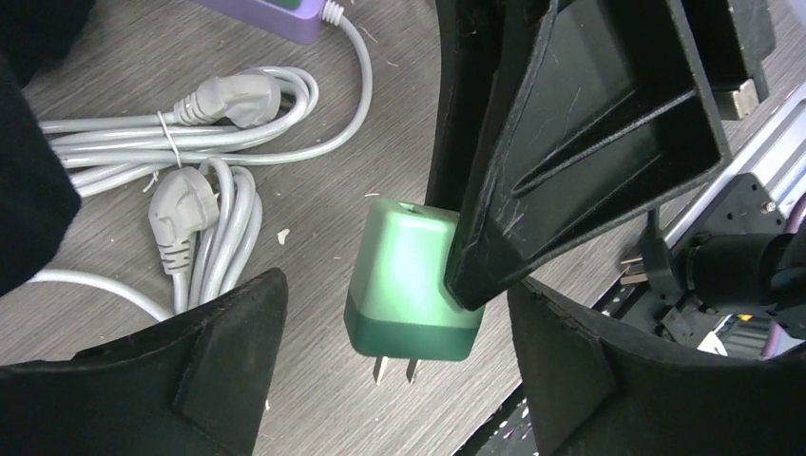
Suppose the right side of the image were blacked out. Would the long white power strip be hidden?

no

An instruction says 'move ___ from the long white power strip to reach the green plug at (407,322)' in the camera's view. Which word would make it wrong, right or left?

left

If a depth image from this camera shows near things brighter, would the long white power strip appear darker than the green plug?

yes

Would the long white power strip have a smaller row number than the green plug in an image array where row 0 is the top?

yes

